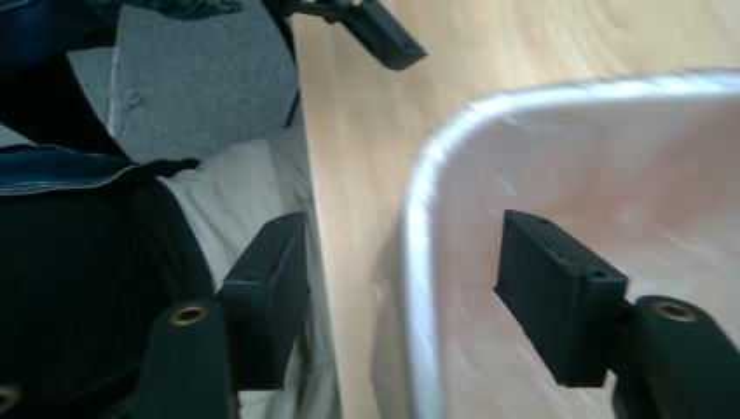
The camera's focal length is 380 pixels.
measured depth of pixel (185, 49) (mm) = 1101
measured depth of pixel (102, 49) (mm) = 1114
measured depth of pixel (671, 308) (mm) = 66
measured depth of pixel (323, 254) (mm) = 245
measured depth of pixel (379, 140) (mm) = 267
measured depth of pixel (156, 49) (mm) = 1107
